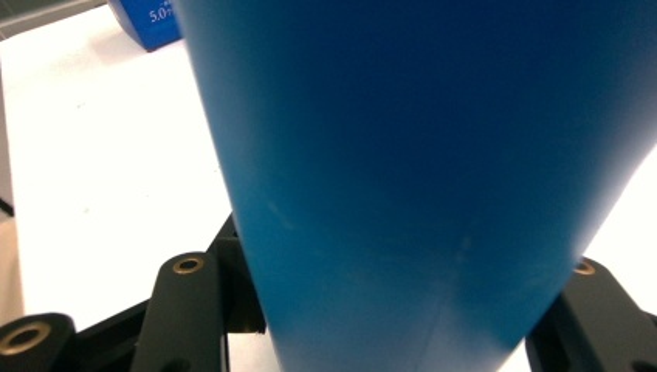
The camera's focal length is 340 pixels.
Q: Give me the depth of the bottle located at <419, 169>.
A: I'd estimate 3.8 cm.
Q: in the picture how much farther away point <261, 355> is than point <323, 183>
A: by 10.7 cm
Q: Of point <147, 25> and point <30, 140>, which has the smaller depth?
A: Point <30, 140> is closer to the camera.
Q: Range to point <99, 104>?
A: I'd estimate 31.1 cm.
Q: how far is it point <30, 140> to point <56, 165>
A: Roughly 5.8 cm.
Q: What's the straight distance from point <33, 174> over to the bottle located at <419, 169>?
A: That's roughly 31.8 cm.
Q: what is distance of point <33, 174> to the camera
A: I'd estimate 25.3 cm.
